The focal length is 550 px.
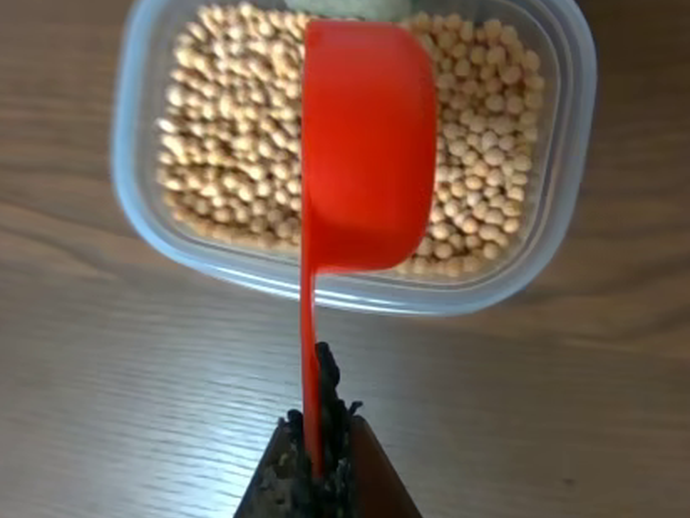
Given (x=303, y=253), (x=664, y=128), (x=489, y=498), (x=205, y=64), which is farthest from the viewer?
(x=489, y=498)

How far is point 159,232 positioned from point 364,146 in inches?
4.23

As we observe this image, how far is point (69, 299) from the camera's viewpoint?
0.28m

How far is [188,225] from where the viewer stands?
0.20 meters

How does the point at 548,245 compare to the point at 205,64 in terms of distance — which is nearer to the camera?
the point at 548,245

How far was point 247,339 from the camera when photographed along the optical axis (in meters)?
0.27

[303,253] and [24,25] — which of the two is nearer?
[303,253]

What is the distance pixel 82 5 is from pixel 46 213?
4.24 inches

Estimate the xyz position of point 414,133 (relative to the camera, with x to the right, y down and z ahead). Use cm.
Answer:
(1.4, -2.6, 11.5)

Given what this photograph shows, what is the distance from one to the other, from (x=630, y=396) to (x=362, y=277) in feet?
0.46

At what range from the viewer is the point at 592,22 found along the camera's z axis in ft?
0.78

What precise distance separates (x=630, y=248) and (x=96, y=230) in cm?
25.4

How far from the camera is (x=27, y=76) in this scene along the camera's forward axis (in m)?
0.27

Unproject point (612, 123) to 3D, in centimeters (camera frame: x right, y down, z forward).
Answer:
(11.3, -5.8, 23.9)

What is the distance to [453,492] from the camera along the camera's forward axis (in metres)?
0.26

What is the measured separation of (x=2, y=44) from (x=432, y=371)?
276 millimetres

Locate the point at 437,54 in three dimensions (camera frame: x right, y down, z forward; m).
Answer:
(0.033, -0.074, 0.201)

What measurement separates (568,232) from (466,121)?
79 mm

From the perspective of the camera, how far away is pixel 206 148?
0.20 m

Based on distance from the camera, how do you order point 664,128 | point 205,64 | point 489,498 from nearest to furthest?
point 205,64 → point 664,128 → point 489,498

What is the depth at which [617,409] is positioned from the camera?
24.7 centimetres

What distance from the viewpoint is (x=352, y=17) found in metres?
0.20

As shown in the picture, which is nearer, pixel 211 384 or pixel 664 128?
pixel 664 128
